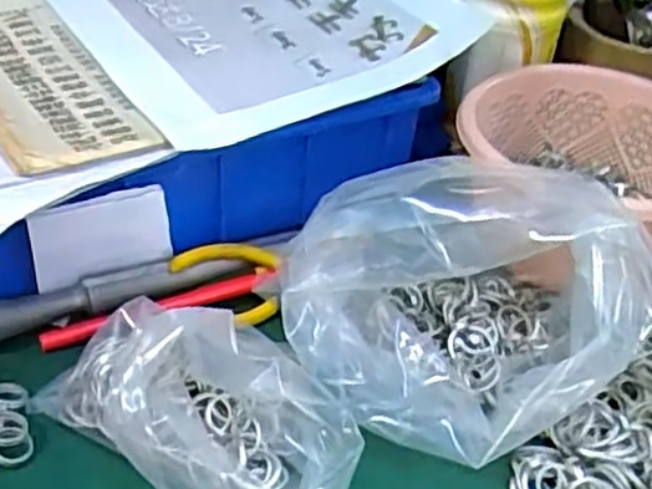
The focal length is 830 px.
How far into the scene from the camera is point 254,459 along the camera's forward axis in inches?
14.60

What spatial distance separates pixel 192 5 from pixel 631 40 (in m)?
0.29

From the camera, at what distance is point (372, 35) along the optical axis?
1.647 feet

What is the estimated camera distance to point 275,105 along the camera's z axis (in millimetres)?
452

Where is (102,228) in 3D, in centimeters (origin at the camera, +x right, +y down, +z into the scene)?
(-11.9, -0.9, 43.8)

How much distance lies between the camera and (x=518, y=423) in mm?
372

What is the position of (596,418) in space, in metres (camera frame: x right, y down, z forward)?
(0.126, 0.082, 0.396)

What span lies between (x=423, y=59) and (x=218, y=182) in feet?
0.45

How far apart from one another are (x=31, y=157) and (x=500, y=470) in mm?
267

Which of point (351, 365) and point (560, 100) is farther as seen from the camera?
point (560, 100)

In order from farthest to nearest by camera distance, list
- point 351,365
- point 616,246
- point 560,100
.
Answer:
1. point 560,100
2. point 351,365
3. point 616,246

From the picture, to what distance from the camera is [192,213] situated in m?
0.47

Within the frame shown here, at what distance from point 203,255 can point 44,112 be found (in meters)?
0.12

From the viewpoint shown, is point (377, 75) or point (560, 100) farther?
point (560, 100)

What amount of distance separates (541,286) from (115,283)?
0.24m

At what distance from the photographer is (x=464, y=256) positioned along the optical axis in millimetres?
384

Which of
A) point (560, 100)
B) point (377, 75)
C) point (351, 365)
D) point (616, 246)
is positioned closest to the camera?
point (616, 246)

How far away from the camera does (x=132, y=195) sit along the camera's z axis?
17.11 inches

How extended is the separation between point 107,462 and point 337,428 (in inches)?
4.37

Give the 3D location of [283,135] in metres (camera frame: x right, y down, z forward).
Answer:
(-0.023, -0.059, 0.448)

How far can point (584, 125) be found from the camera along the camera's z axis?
0.54m

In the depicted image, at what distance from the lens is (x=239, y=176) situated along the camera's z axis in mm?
461
